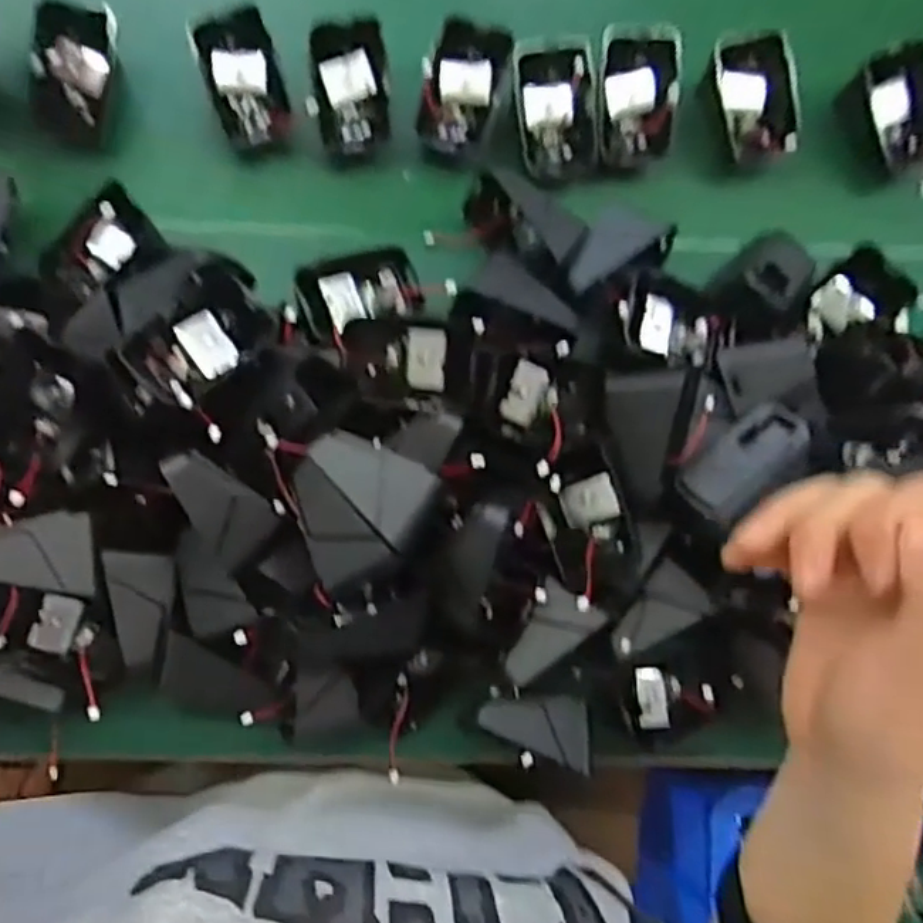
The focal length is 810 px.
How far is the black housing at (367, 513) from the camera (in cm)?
38.2
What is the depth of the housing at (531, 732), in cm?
41.5
